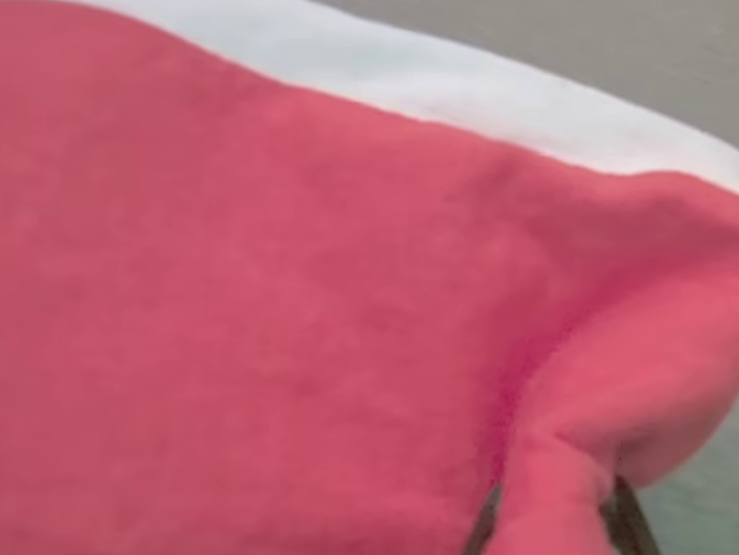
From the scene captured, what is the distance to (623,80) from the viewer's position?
0.784ft

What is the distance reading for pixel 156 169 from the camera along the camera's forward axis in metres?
0.17

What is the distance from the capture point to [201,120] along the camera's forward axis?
0.17 metres

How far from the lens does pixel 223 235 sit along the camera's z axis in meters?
0.16

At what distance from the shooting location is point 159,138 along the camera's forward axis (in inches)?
6.60

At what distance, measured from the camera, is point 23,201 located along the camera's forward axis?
157 millimetres

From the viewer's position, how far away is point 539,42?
238 millimetres

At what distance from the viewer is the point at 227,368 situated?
0.473 feet

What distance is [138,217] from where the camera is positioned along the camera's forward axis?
0.16 m
